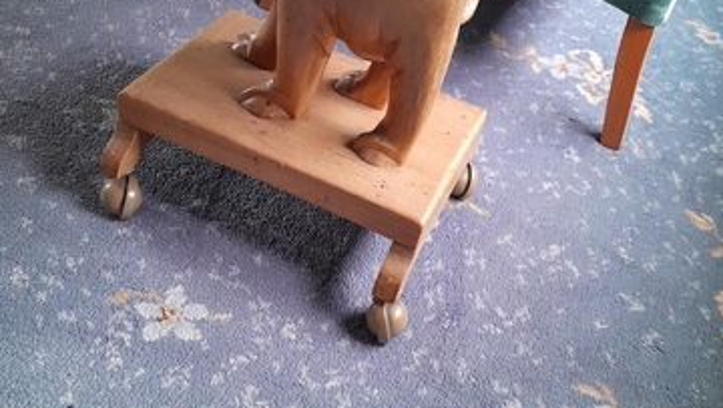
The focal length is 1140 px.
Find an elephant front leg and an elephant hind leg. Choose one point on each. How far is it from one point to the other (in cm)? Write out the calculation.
Elephant front leg: at (292, 69), depth ~ 134.5 cm
Elephant hind leg: at (404, 109), depth ~ 131.3 cm
Gap in the image plane ~ 14.0 cm
Depth gap = 134.5 - 131.3 = 3.2 cm
Distance = sqrt(gap in the image plane**2 + depth gap**2) = sqrt(14.0**2 + 3.2**2) = 14.4 cm
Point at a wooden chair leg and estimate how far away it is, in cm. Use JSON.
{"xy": [625, 81], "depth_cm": 171.6}
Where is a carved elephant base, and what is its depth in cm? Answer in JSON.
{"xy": [296, 149], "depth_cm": 135.3}
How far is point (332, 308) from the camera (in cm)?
137.6
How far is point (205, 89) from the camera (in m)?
1.411
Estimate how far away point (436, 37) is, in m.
1.239
